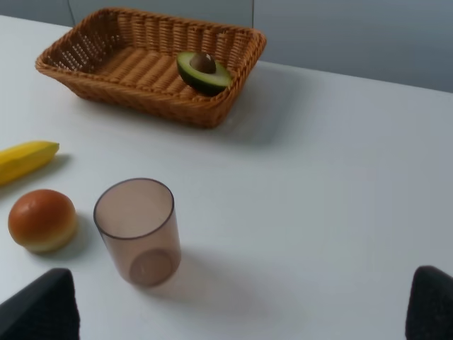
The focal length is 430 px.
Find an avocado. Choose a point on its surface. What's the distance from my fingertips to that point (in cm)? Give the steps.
Where the fingertips would meet: pixel (241, 282), depth ≈ 12.0 cm
Avocado: pixel (203, 74), depth ≈ 58.9 cm
Ahead = object depth − fingertip depth = 58.9 − 12.0 = 46.9 cm
Right of the fingertips ≈ -3.4 cm
Down from the fingertips ≈ -16.7 cm
Straight-line distance = √(ahead² + right² + down²) = √(46.9² + (-3.4)² + (-16.7)²) = 49.9 cm
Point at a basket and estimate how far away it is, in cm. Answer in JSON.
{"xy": [115, 59], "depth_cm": 69.2}
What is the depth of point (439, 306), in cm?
10.1
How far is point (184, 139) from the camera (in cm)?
56.7
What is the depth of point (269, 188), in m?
0.506
